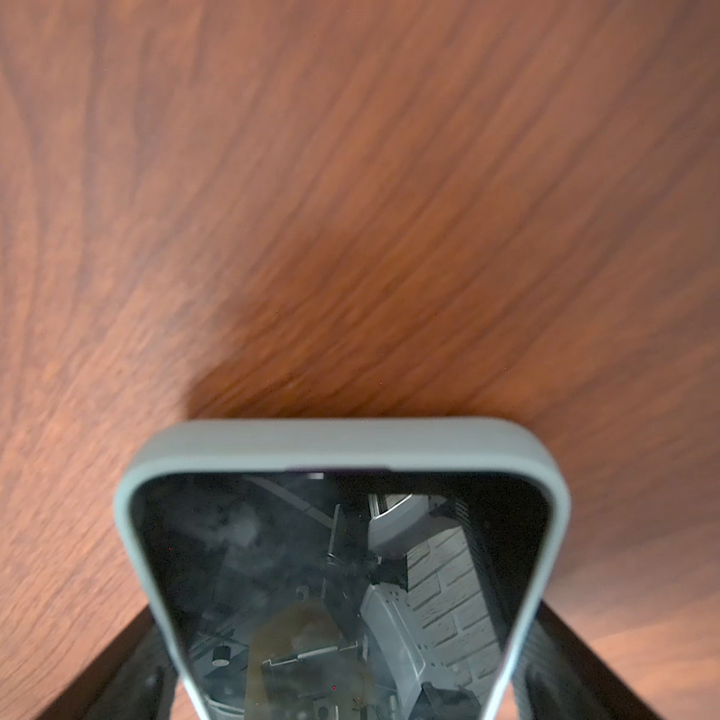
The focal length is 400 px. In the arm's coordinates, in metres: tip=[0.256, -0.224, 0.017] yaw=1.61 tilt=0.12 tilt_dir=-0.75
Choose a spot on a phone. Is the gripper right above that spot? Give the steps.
Phone: at (342, 553)
Where the gripper would land: (348, 600)
Gap right in the image ~ 0.000 m
Gap up in the image ~ 0.032 m
Image right, in the arm's axes = (cos(yaw), sin(yaw)) = (cos(1.61), sin(1.61)) = (-0.039, 0.999)
Image up, in the arm's axes = (-sin(yaw), cos(yaw)) = (-0.999, -0.039)
Move = gap right * image right + gap up * image up = 0.000 * (-0.039, 0.999) + 0.032 * (-0.999, -0.039) = (-0.032, -0.001) m
New position = tip + move = (0.256, -0.224) + (-0.032, -0.001) = (0.224, -0.225) m
Distance to move = sqrt((-0.032)**2 + (-0.001)**2) = 0.032 m
Lined up (within 0.02 m)? 0.032 >= 0.02, so no
